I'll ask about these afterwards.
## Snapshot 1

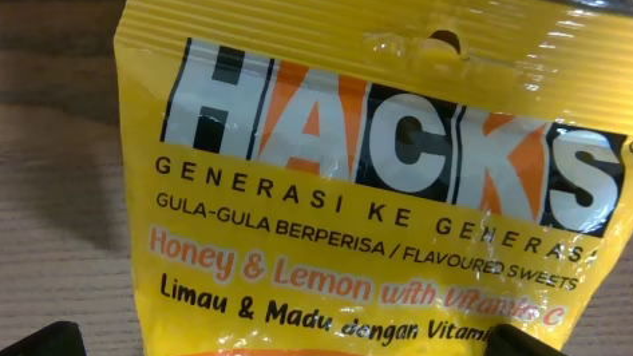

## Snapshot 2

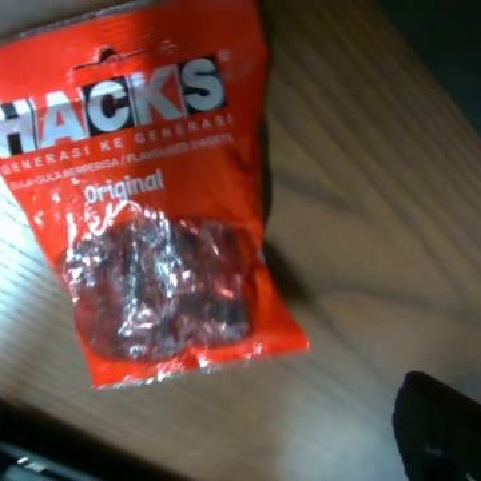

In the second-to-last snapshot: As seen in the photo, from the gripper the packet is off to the right.
